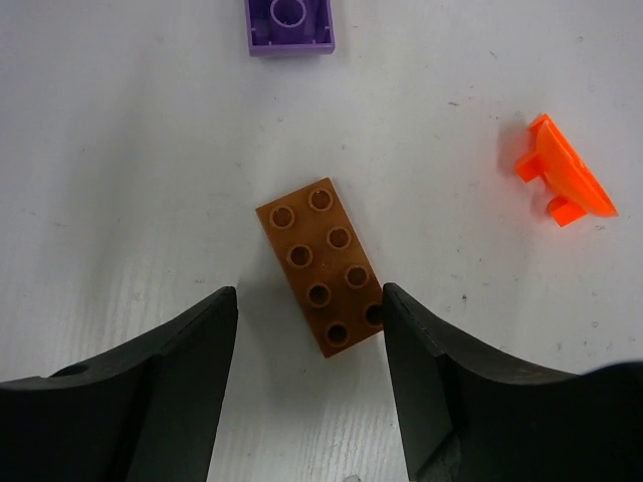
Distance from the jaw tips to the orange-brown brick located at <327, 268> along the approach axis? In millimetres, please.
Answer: 9 mm
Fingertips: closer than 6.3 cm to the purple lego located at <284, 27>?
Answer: no
